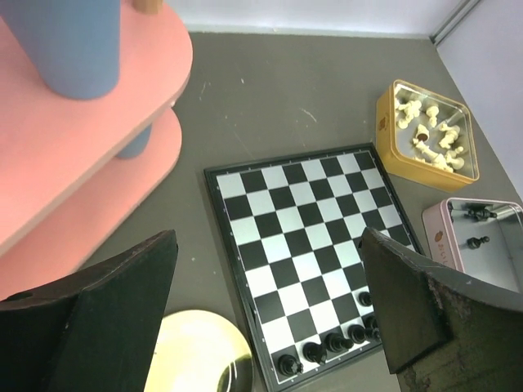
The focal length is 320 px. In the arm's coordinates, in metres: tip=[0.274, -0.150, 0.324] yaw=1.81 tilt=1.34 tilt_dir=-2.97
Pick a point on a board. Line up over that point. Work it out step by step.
Board: at (292, 214)
Spot straight below the gripper: (201, 310)
Offset right in the image ≈ 0.121 m
Offset up in the image ≈ 0.142 m
Image right, in the arm's axes = (cos(yaw), sin(yaw)) = (cos(1.81), sin(1.81)) = (-0.237, 0.972)
Image up, in the arm's axes = (-sin(yaw), cos(yaw)) = (-0.972, -0.237)
Move = offset right · image right + offset up · image up = 0.121 · (-0.237, 0.972) + 0.142 · (-0.972, -0.237) = (-0.167, 0.084) m
New position = tip + move = (0.274, -0.150) + (-0.167, 0.084) = (0.107, -0.066) m
Length of the move = √((-0.167)² + 0.084²) = 0.187 m
Lined up before moving (within 0.02 m)? 0.187 ≥ 0.02, so no
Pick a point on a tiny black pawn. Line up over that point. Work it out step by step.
Tiny black pawn: at (337, 343)
Spot straight below the gripper: (201, 310)
Offset right in the image ≈ 0.176 m
Offset up in the image ≈ -0.035 m
Image right, in the arm's axes = (cos(yaw), sin(yaw)) = (cos(1.81), sin(1.81)) = (-0.237, 0.972)
Image up, in the arm's axes = (-sin(yaw), cos(yaw)) = (-0.972, -0.237)
Move = offset right · image right + offset up · image up = 0.176 · (-0.237, 0.972) + (-0.035) · (-0.972, -0.237) = (-0.008, 0.179) m
New position = tip + move = (0.274, -0.150) + (-0.008, 0.179) = (0.266, 0.029) m
Length of the move = √((-0.008)² + 0.179²) = 0.179 m
Lined up before moving (within 0.02 m)? 0.179 ≥ 0.02, so no
